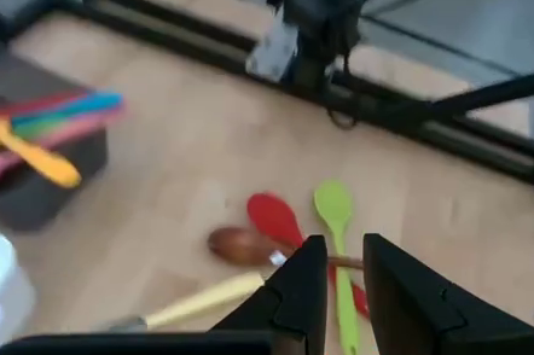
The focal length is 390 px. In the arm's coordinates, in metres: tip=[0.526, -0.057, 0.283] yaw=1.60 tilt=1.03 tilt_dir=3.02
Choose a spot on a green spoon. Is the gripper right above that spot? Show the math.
Green spoon: pixel (332, 201)
Spot straight below the gripper: below the picture
Error right in the picture ~ 0.085 m
Error up in the picture ~ 0.203 m
Picture right, in the arm's axes = (cos(yaw), sin(yaw)) = (cos(1.60), sin(1.60)) = (-0.029, 1.000)
Picture up, in the arm's axes = (-sin(yaw), cos(yaw)) = (-1.000, -0.029)
Move = error right * picture right + error up * picture up = 0.085 * (-0.029, 1.000) + 0.203 * (-1.000, -0.029) = (-0.205, 0.079) m
Goal = tip + move = (0.526, -0.057) + (-0.205, 0.079) = (0.321, 0.022) m
Length of the move = sqrt((-0.205)**2 + 0.079**2) = 0.220 m
Lined up (within 0.02 m)? 0.220 >= 0.02, so no
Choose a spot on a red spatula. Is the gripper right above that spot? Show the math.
Red spatula: pixel (271, 213)
Spot straight below the gripper: below the picture
Error right in the picture ~ 0.016 m
Error up in the picture ~ 0.177 m
Picture right, in the arm's axes = (cos(yaw), sin(yaw)) = (cos(1.60), sin(1.60)) = (-0.029, 1.000)
Picture up, in the arm's axes = (-sin(yaw), cos(yaw)) = (-1.000, -0.029)
Move = error right * picture right + error up * picture up = 0.016 * (-0.029, 1.000) + 0.177 * (-1.000, -0.029) = (-0.177, 0.011) m
Goal = tip + move = (0.526, -0.057) + (-0.177, 0.011) = (0.349, -0.046) m
Length of the move = sqrt((-0.177)**2 + 0.011**2) = 0.177 m
Lined up (within 0.02 m)? 0.177 >= 0.02, so no
